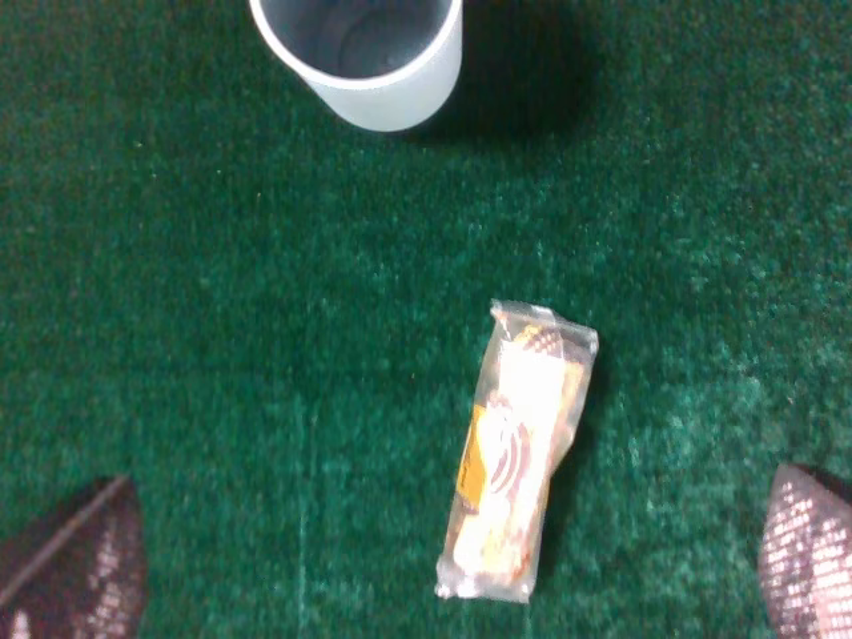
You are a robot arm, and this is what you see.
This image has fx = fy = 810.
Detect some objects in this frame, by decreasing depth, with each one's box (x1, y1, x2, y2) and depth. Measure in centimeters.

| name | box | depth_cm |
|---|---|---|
| white cup | [250, 0, 463, 132] | 37.6 |
| wrapped snack bar | [435, 301, 598, 603] | 34.7 |

